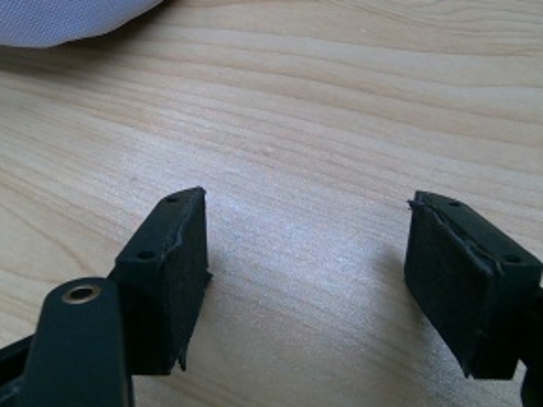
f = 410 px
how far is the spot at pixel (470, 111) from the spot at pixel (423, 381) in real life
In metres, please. 0.088 m
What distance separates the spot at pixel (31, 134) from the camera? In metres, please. 0.130 m
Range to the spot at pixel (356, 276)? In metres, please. 0.106 m
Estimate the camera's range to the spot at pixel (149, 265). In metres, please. 0.065 m
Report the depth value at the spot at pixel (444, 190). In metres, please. 0.119 m
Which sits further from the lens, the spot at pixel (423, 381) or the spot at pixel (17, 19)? the spot at pixel (17, 19)
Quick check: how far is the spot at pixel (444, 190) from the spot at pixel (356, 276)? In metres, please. 0.039 m
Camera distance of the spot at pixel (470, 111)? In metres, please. 0.134 m
